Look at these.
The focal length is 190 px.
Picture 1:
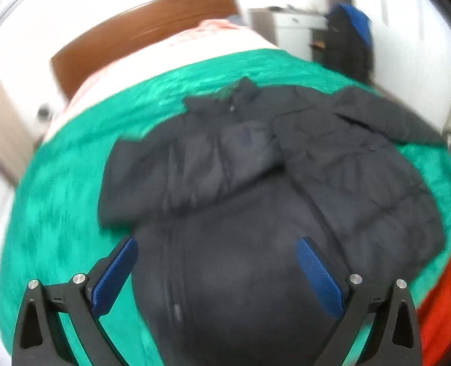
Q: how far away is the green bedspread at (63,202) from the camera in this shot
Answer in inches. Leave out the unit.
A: 14.4
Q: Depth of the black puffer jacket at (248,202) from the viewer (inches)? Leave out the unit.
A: 9.8
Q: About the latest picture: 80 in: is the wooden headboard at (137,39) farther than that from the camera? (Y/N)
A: N
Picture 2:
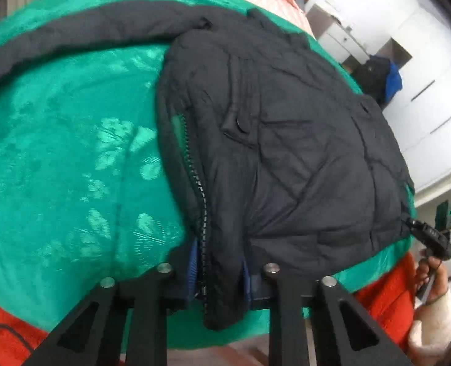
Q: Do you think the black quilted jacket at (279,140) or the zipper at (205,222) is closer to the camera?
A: zipper
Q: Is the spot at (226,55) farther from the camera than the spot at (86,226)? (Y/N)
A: Y
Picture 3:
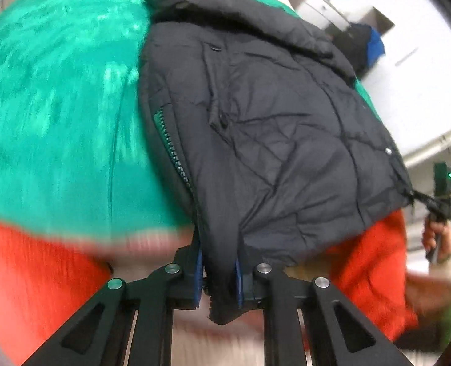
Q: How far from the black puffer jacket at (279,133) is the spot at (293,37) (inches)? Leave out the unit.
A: 9.1
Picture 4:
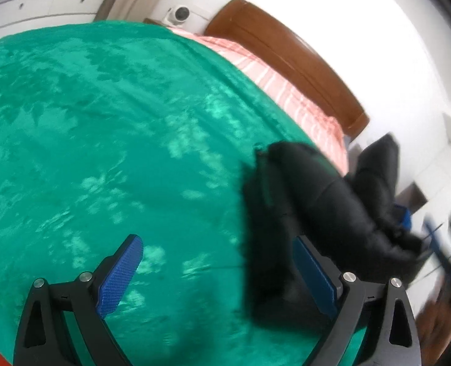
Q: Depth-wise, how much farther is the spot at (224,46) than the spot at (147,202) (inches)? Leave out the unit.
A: 43.4
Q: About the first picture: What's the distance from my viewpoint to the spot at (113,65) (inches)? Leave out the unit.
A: 43.3
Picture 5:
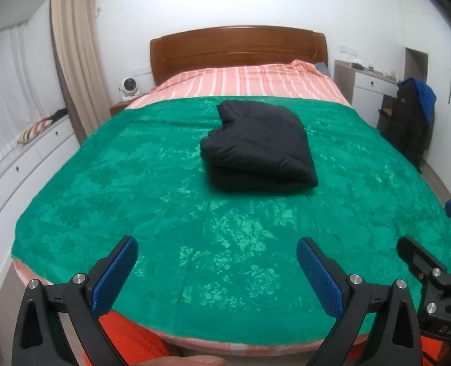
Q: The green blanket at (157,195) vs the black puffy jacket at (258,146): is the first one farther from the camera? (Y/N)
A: Y
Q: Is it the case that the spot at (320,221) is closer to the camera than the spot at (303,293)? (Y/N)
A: N
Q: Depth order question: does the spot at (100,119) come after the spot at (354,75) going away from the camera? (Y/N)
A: Y
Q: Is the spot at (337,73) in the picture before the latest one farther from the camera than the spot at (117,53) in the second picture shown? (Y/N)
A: Y
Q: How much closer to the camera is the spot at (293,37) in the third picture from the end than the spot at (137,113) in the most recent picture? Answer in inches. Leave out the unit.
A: 31.4
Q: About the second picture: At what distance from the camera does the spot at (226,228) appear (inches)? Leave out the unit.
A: 3.4
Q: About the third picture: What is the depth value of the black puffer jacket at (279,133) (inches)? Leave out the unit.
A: 5.9
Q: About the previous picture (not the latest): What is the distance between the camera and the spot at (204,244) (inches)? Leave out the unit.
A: 7.3
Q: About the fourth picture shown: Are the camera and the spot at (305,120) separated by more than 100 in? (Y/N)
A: N
